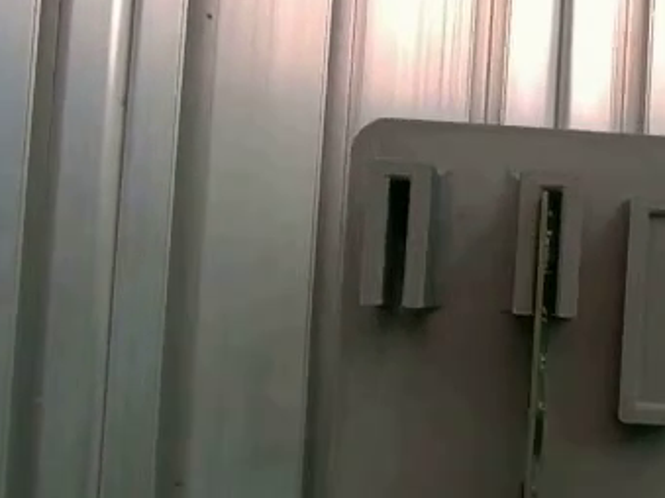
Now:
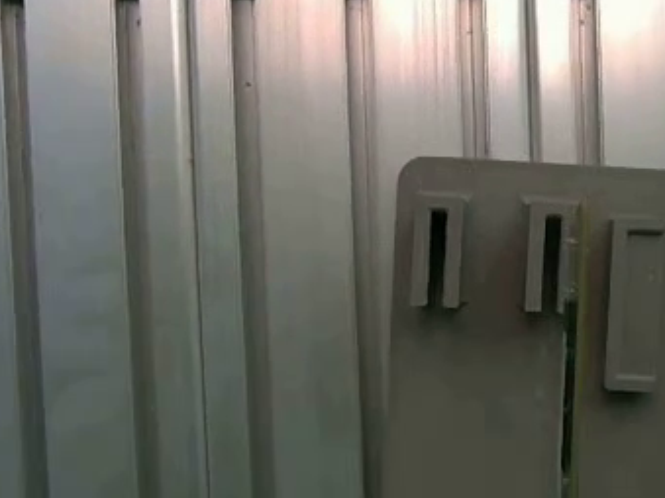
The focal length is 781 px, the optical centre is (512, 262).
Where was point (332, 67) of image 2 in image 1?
[314, 3]
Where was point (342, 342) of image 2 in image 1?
[290, 350]
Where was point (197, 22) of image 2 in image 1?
out of view
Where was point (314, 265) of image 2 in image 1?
[265, 249]
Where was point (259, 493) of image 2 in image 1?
out of view
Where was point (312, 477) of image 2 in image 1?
out of view
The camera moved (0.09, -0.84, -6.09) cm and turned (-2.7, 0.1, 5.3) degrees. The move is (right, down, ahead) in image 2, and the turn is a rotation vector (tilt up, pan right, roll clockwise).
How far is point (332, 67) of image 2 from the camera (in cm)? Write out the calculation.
Match in image 1: (314, 3)
Lens distortion: small
Without the rotation = (314, 3) rotated by (2.7, -0.1, -5.3) degrees = (284, -19)
Disparity in y = -19 - 67 = -86 px
Pixels from centre = -19 - 262 = -281 px
Depth = (focal length * move down - pixels from centre * move ahead) / disparity = (781 * (-0.84) - (-281) * (-6.09)) / (-86) = (-656.04 - 1711.29) / (-86) = -2367.33 / (-86) = 27.5 cm
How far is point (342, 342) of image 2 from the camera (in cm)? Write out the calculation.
Match in image 1: (290, 350)
Lens distortion: small
Without the rotation = (290, 350) rotated by (2.7, -0.1, -5.3) degrees = (297, 333)
Disparity in x = 297 - 342 = -45 px
Pixels from centre = 297 - 512 = -215 px
Depth = (focal length * move right - pixels from centre * move ahead) / disparity = (781 * 0.09 - (-215) * (-6.09)) / (-45) = (70.29 - 1309.35) / (-45) = -1239.06 / (-45) = 27.5 cm
